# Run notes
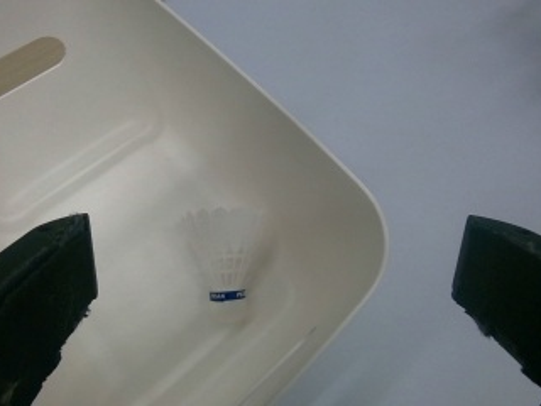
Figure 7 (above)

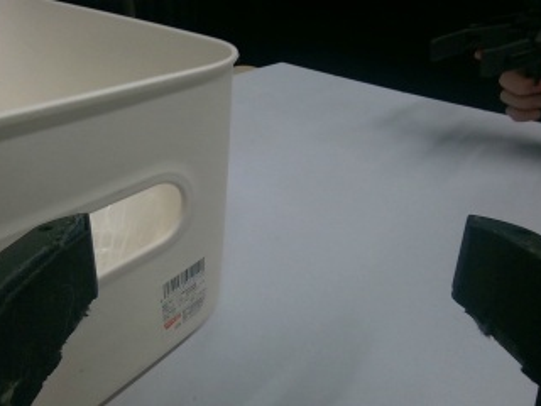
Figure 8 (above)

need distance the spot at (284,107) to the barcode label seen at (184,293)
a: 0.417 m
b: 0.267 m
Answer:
a
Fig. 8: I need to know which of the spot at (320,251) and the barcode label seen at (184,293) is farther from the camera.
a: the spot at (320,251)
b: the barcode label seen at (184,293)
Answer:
a
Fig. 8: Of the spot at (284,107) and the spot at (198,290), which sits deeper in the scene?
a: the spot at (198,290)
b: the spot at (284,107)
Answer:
b
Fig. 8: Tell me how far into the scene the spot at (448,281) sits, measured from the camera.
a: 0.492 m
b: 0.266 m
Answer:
b
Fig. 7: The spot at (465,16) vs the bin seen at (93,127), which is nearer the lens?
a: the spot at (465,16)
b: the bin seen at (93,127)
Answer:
b
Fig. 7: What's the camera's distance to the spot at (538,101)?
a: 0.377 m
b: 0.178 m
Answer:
a
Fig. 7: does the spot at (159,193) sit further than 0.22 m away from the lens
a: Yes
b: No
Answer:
a
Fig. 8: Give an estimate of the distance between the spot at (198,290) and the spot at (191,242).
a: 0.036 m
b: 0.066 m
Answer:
a
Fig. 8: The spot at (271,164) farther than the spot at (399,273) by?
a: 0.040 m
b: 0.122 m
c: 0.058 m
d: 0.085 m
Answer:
b
